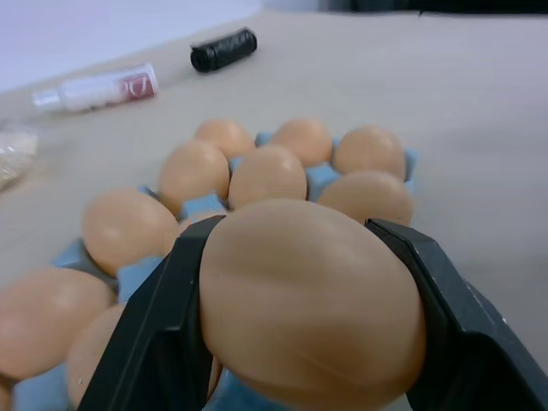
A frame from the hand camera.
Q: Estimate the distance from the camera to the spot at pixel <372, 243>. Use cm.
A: 7
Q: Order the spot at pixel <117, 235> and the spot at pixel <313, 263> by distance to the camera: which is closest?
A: spot at pixel <313, 263>
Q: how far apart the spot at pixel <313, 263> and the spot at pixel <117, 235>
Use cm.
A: 12
